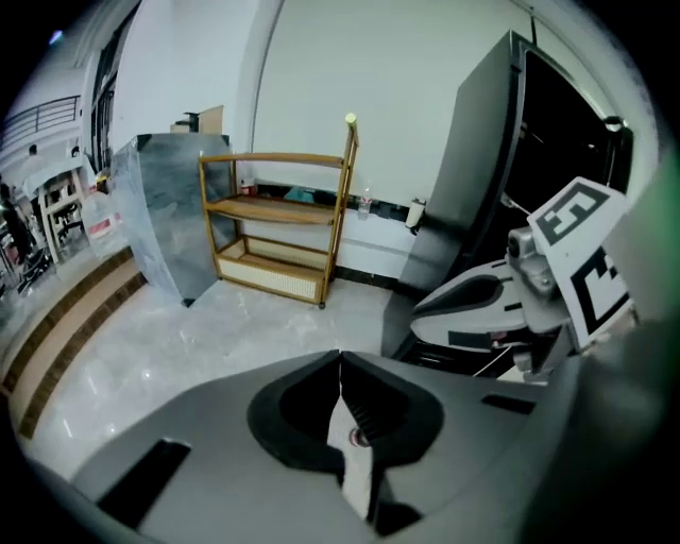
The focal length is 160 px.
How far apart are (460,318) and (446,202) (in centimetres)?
44.6

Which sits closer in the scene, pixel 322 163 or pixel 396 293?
pixel 322 163

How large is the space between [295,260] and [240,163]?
2.401ft

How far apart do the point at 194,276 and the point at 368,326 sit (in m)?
0.98

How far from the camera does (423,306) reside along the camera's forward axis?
16.0 centimetres

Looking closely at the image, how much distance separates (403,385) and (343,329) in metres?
0.75

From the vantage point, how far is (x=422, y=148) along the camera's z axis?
0.75 metres

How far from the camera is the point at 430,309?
0.16 m

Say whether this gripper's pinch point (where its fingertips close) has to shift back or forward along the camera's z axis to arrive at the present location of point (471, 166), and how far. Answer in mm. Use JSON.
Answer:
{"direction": "forward", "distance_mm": 171}

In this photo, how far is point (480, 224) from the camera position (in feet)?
0.82

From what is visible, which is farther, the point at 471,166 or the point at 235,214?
the point at 235,214

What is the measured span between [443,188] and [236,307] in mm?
1062

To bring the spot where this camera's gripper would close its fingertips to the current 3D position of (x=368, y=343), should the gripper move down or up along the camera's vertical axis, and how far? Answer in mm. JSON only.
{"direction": "down", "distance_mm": 289}

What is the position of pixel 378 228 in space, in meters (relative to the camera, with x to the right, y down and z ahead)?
(0.220, -0.246, 0.884)

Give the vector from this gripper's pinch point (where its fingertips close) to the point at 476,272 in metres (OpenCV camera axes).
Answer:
(0.136, -0.053, 0.030)

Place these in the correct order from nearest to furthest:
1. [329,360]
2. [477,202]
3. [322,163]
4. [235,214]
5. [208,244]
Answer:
[329,360], [477,202], [322,163], [235,214], [208,244]

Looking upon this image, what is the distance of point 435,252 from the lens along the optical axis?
428 mm

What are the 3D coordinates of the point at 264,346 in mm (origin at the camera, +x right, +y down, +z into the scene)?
(-332, 328, 625)

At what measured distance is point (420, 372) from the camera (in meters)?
0.06

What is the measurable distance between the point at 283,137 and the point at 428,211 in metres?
0.96

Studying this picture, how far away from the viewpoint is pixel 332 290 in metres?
0.99

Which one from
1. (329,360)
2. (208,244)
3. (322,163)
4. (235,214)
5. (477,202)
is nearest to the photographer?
(329,360)

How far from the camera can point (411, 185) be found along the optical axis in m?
0.89

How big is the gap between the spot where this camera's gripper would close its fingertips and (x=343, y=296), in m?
0.85

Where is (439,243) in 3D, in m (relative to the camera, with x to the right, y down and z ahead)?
(0.282, -0.080, 0.411)

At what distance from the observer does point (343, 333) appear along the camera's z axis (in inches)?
29.60

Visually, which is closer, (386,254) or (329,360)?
(329,360)
